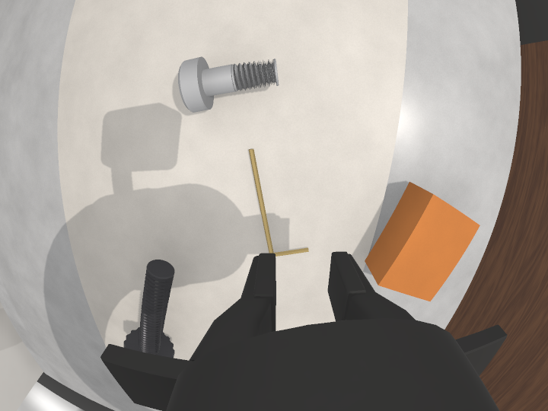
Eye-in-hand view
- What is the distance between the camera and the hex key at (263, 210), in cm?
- 15.6 cm.
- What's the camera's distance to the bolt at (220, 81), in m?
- The bolt at (220, 81) sits about 0.113 m away.
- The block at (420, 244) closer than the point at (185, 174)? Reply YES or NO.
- YES
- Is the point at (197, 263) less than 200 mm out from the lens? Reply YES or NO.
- YES
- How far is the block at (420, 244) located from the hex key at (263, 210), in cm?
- I get 10.1 cm.
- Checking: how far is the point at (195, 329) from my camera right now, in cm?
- Around 19.7 cm.
